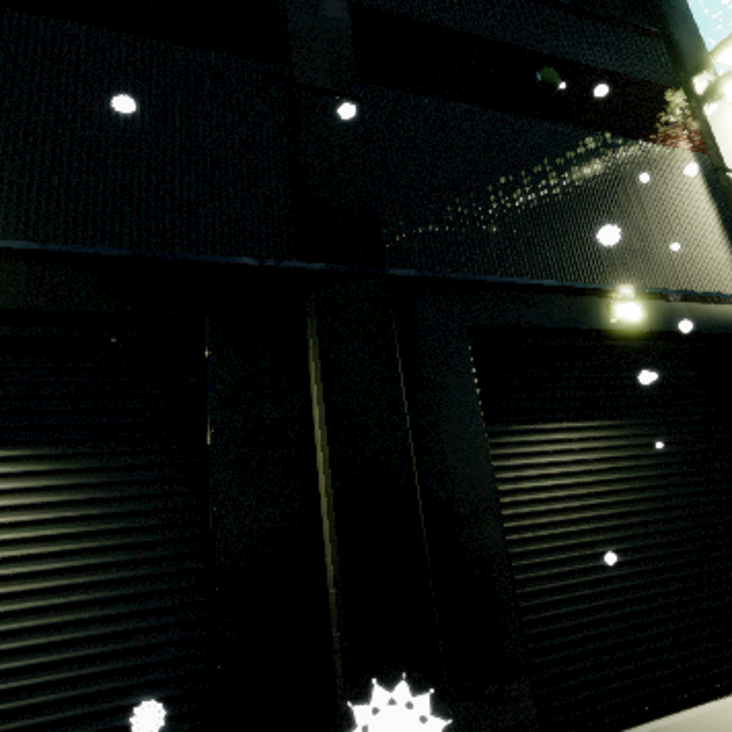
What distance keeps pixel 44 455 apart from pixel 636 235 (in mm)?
8382

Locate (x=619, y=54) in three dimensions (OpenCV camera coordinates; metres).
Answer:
(4.73, -5.81, 11.27)

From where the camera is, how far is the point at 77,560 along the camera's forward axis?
602 cm

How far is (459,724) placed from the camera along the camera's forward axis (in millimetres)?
6509

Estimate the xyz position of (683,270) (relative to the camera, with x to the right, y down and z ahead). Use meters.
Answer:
(5.01, -1.56, 9.93)

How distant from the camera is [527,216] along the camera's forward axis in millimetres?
8967

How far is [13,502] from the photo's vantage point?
5958 mm

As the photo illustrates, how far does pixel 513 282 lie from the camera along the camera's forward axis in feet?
26.7

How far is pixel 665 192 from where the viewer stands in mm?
10416

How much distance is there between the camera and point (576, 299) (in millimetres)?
8827

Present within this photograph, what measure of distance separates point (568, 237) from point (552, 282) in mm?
1189

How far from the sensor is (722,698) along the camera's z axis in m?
8.10

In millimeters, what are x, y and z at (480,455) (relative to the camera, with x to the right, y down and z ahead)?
(1309, 926, 7475)

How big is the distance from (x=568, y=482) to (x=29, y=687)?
583cm

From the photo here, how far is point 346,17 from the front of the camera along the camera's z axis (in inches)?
336

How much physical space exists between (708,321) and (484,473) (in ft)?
16.1
